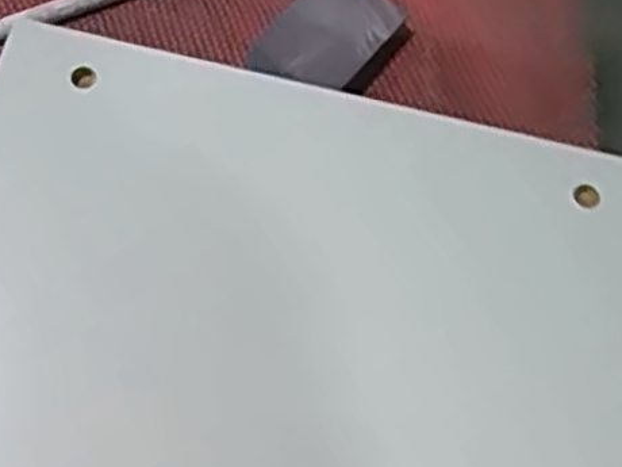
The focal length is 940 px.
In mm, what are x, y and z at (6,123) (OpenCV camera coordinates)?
(-177, -64, 525)

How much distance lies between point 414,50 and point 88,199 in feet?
0.94

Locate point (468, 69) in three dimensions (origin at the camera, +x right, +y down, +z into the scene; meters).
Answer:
(0.118, -0.126, 0.741)

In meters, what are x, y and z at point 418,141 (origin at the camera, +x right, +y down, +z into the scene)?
(0.060, -0.053, 0.555)

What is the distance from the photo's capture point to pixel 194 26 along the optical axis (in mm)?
716

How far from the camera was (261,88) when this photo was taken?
0.55 metres

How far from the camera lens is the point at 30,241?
56.6 cm

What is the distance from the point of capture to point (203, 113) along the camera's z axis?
1.833ft

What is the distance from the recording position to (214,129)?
56.4 centimetres

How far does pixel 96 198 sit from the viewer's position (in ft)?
1.87

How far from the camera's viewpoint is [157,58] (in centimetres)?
53.6

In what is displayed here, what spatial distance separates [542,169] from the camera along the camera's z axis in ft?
1.79

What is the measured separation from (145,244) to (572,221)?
0.827 feet

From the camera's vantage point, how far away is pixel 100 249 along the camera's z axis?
22.93 inches
